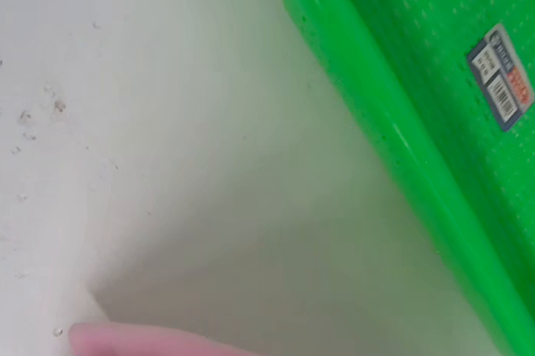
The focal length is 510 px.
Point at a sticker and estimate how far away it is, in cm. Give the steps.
Position in the image: (501, 75)
Edges: (483, 39), (521, 116)
Size in pixels = sqrt((521 - 483)^2 + (116 - 39)^2) = 86 px
True size: about 5.4 cm
Distance = focal length * true size / size in pixels = 510 * 5.4 / 86 = 32.0 cm
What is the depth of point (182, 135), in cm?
25.2
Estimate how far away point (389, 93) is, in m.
0.191
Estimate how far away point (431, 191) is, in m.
0.207
